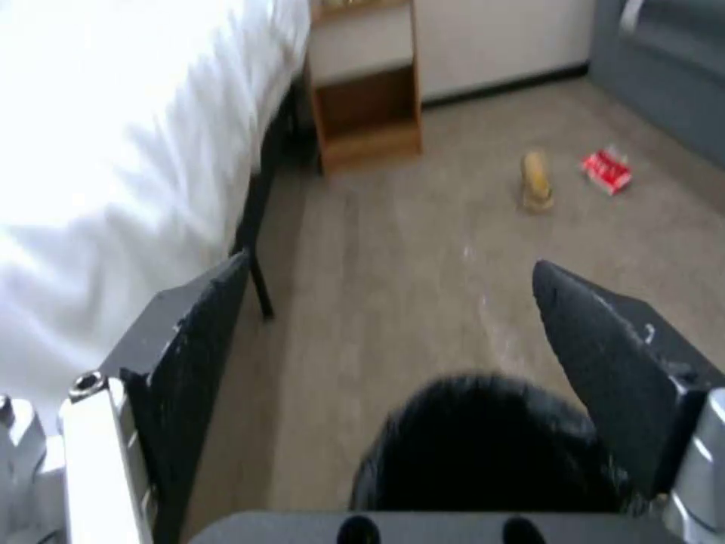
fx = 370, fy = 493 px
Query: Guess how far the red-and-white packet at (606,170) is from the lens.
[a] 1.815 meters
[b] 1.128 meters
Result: b
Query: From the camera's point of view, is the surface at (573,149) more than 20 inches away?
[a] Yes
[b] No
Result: a
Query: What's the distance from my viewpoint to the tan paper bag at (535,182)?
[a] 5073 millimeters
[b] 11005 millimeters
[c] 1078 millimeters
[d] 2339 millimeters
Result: c
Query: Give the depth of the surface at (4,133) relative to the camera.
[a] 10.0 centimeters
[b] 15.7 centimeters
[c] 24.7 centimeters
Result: c
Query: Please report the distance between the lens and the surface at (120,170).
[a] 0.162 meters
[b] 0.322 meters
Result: b
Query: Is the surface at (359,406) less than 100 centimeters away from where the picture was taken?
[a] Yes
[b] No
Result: a
